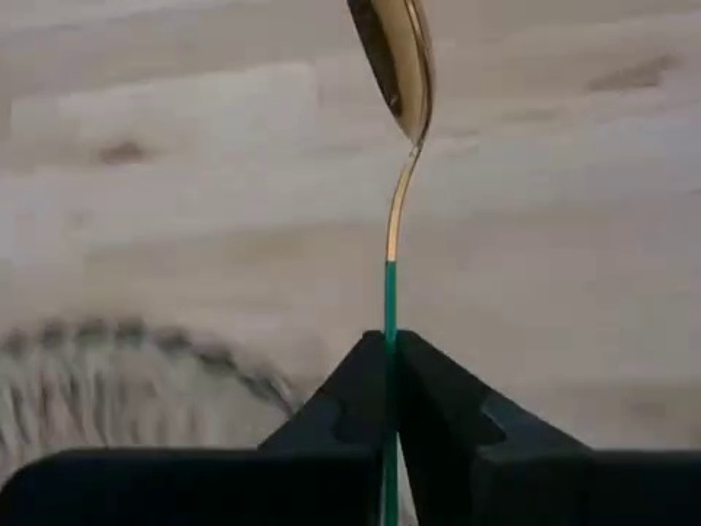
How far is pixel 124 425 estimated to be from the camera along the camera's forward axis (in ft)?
0.814

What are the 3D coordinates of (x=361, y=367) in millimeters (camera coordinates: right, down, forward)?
(2, 18, 83)

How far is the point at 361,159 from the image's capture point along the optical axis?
24.6cm

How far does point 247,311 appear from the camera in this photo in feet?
0.813

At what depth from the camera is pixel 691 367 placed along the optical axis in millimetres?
221

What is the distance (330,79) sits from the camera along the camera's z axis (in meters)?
0.251

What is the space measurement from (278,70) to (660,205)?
204 millimetres

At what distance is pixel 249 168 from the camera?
0.830 feet

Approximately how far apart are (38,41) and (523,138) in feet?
0.922

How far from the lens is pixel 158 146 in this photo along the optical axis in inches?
10.24

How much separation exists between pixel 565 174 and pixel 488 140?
0.041 meters

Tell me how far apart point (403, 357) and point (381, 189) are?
0.164 m

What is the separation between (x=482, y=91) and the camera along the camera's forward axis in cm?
24.1

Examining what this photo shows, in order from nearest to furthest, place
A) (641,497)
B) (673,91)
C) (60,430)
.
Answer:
(641,497)
(673,91)
(60,430)

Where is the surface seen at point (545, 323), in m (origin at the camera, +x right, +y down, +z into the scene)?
(0.094, 0.029, 0.230)

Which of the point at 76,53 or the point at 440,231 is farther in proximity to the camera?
the point at 76,53

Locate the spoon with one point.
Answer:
(395, 88)
